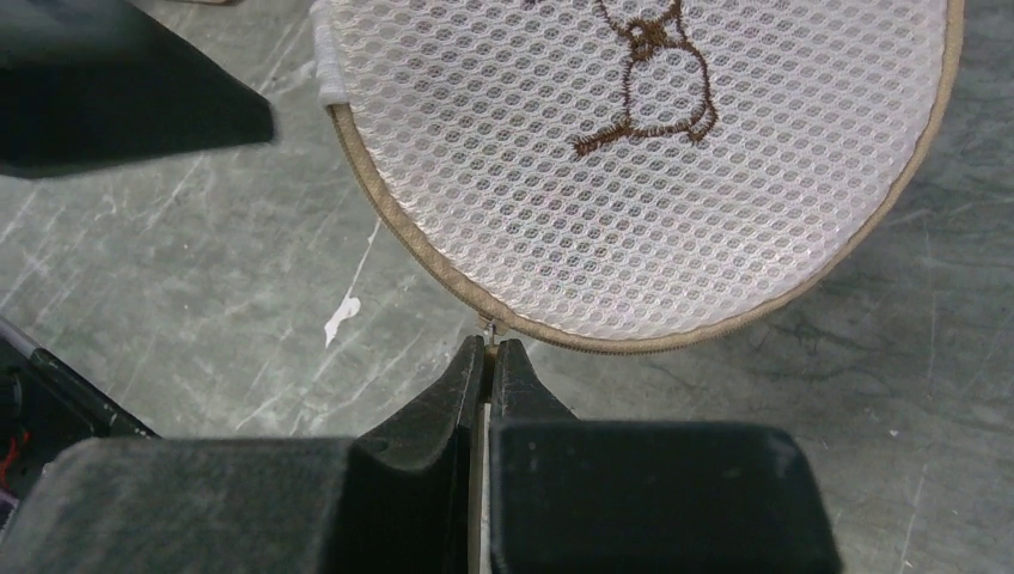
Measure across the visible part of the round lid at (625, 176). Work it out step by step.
Physical span ≈ 13.5 cm
Edges: (359, 176), (910, 176)
Span in pixels = 910 - 359 = 551 px
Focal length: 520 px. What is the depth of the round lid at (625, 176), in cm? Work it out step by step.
Distance = focal length · physical span / span in pixels = 520 · 13.5 / 551 = 12.7 cm
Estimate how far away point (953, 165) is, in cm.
21.1
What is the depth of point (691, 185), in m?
0.129
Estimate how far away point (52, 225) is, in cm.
42.6
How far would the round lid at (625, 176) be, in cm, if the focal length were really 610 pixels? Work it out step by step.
Distance = focal length · physical span / span in pixels = 610 · 13.5 / 551 = 14.9 cm
